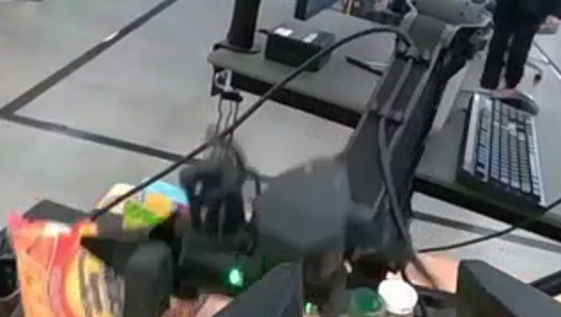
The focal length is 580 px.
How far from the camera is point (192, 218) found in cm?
43.7

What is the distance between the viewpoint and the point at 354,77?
1130mm

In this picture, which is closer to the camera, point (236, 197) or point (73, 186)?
point (236, 197)

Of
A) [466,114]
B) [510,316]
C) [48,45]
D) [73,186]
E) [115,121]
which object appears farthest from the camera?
[48,45]

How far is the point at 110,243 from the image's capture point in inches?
18.47

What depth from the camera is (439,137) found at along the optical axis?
110.0 centimetres

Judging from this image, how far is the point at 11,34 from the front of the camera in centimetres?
354.8

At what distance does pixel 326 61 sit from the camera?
1153 mm

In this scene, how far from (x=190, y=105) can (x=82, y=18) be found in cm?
135.8

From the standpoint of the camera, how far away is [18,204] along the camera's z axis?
2.18 metres

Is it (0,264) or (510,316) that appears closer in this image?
(510,316)

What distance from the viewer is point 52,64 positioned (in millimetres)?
3314

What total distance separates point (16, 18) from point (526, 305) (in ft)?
13.72

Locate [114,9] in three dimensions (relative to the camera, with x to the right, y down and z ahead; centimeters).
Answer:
(-119.7, -107.5, 429.5)

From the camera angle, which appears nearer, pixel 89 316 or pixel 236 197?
pixel 236 197

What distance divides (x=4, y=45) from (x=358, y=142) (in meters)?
3.40

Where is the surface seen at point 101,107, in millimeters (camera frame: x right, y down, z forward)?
(-899, -257, 2990)

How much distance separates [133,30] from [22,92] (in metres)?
1.24

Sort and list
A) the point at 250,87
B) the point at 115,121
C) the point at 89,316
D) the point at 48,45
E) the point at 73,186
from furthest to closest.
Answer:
the point at 48,45 → the point at 115,121 → the point at 73,186 → the point at 250,87 → the point at 89,316

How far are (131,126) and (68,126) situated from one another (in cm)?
28.7

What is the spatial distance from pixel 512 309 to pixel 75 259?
0.47 metres

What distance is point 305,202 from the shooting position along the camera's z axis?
38.4cm

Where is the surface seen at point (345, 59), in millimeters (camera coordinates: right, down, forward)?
(138, -205, 1197)
